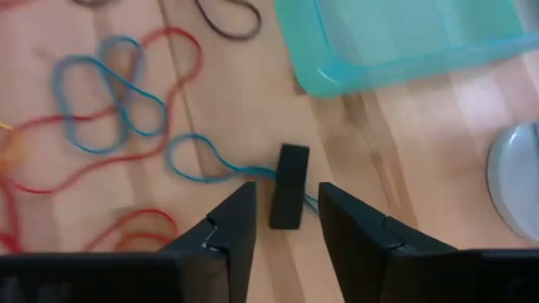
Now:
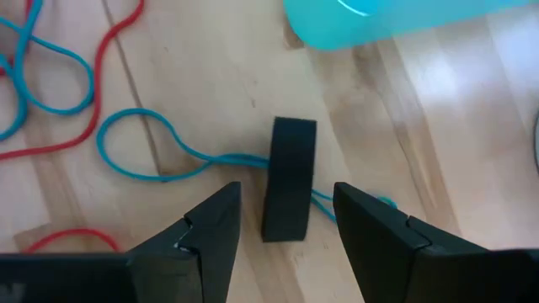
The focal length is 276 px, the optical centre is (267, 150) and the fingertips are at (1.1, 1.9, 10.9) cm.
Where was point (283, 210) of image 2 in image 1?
[284, 206]
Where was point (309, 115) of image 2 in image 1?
[307, 143]
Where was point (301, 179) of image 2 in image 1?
[297, 185]
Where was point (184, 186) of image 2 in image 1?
[219, 187]
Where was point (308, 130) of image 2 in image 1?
[304, 153]
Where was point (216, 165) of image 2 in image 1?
[240, 173]
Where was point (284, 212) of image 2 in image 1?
[285, 208]
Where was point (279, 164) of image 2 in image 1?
[282, 175]
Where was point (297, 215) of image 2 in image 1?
[293, 210]
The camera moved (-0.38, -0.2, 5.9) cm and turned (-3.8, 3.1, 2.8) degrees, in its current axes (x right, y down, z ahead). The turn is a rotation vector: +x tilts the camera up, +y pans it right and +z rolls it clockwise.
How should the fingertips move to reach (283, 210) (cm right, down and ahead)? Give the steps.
Match in image 1: (284, 206)
Lens distortion: small
Without the rotation = (284, 206) rotated by (3.8, -3.1, -2.8) degrees = (271, 187)
Disparity in y = 187 - 210 = -23 px
Pixels from centre = 187 - 150 = 37 px
Depth = (focal length × move down - pixels from centre × move ahead) / disparity = (276 × (-0.2) - 37 × 5.9) / (-23) = (-55.2 - 218.3) / (-23) = -273.5 / (-23) = 11.9 cm
Right of the camera = (x - centre x) × depth / focal length = (283 - 267) × 11.9 / 276 = 0.7 cm
Down from the camera = (y - centre y) × depth / focal length = (210 - 150) × 11.9 / 276 = 2.6 cm
Offset = (right, down, depth) - fingertips = (0.7, 2.6, 11.9) - (1.1, 1.9, 10.9) = (-0.4, 0.7, 1.0) cm
Between the fingers? maybe
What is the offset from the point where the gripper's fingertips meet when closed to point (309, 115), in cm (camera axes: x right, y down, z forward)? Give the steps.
Match in image 1: (307, 143)
Lens distortion: small
Without the rotation = (307, 143) rotated by (3.8, -3.1, -2.8) degrees = (291, 123)
Disparity in x = 291 - 309 = -18 px
Pixels from centre = 291 - 267 = 24 px
Depth = (focal length × move right - pixels from centre × move ahead) / disparity = (276 × (-0.38) - 24 × 5.9) / (-18) = (-104.88 - 141.6) / (-18) = -246.48 / (-18) = 13.7 cm
Right of the camera = (x - centre x) × depth / focal length = (309 - 267) × 13.7 / 276 = 2.1 cm
Down from the camera = (y - centre y) × depth / focal length = (115 - 150) × 13.7 / 276 = -1.7 cm
Offset = (right, down, depth) - fingertips = (2.1, -1.7, 13.7) - (1.1, 1.9, 10.9) = (1.0, -3.6, 2.8) cm
Between the fingers? no
